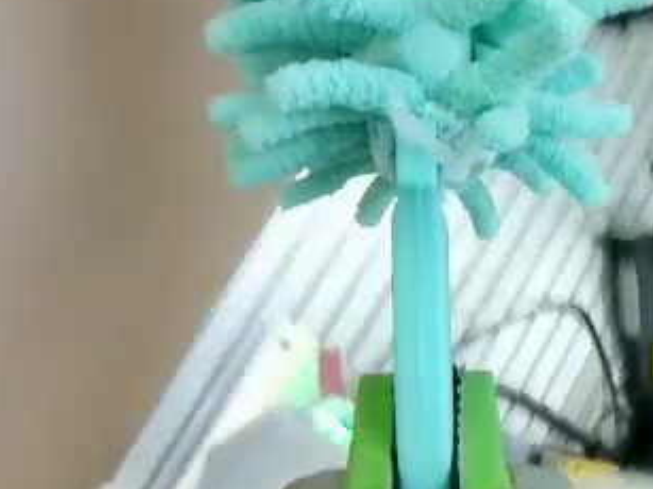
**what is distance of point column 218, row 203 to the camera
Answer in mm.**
I'd estimate 423 millimetres.

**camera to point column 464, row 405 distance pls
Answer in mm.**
Point column 464, row 405 sits about 130 millimetres away.

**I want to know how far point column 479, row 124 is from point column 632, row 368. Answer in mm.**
It comes to 730 millimetres.

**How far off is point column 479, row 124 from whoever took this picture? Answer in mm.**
It's about 121 millimetres away.

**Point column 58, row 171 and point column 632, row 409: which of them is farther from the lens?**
That would be point column 632, row 409.

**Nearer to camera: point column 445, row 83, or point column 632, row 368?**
Going with point column 445, row 83.

